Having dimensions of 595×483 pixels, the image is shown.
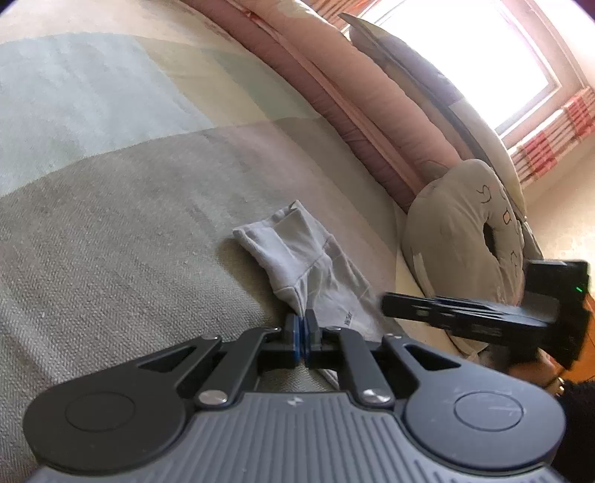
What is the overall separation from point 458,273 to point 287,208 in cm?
30.2

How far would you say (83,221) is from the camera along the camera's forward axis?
91 mm

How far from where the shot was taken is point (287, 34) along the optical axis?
47.6 centimetres

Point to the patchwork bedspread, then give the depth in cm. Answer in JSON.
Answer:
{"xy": [112, 222], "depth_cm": 10.2}

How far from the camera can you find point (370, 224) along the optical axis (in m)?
0.348

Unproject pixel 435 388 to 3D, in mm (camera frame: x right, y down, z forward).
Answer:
(36, 35, 58)

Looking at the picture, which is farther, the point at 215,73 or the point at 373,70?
the point at 373,70

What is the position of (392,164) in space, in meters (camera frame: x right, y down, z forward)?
(0.206, -0.182, 0.542)

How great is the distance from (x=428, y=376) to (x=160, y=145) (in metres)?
0.177

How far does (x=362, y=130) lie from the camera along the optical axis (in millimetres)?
534

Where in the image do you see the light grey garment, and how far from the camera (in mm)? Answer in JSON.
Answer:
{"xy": [315, 274], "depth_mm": 175}

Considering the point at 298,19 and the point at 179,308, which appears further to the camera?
the point at 298,19

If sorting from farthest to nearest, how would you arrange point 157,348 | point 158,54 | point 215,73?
point 215,73 > point 158,54 > point 157,348

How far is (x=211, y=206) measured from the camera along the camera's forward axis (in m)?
0.154

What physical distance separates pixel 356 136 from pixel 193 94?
1.348 feet

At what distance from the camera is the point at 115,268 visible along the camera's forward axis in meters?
0.093

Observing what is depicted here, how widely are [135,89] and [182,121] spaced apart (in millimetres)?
50

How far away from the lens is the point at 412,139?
1.624 feet

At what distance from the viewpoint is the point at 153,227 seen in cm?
11.8
